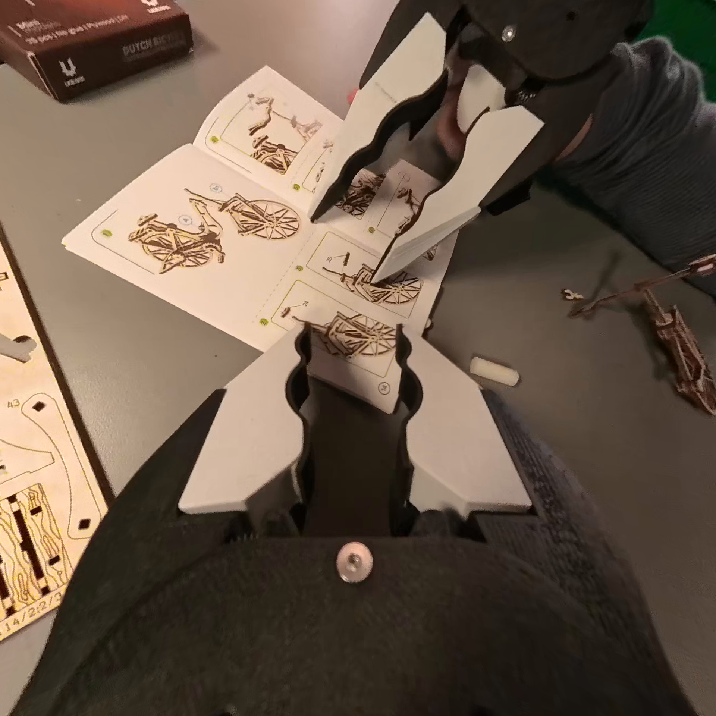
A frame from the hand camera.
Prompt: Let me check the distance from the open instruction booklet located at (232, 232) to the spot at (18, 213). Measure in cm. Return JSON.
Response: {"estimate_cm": 9.0}

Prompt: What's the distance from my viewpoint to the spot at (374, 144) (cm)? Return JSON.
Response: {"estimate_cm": 15.4}

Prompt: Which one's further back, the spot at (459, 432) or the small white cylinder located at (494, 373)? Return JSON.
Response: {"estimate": "small white cylinder located at (494, 373)"}

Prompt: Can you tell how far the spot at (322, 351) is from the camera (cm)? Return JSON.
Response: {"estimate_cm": 15.5}

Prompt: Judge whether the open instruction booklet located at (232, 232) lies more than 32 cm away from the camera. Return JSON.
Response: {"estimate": false}

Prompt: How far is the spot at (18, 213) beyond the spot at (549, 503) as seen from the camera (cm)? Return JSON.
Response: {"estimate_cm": 7.2}

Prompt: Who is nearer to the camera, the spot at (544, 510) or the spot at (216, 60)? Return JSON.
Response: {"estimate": "spot at (544, 510)"}

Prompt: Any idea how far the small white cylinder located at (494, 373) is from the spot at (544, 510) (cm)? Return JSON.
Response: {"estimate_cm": 11.8}

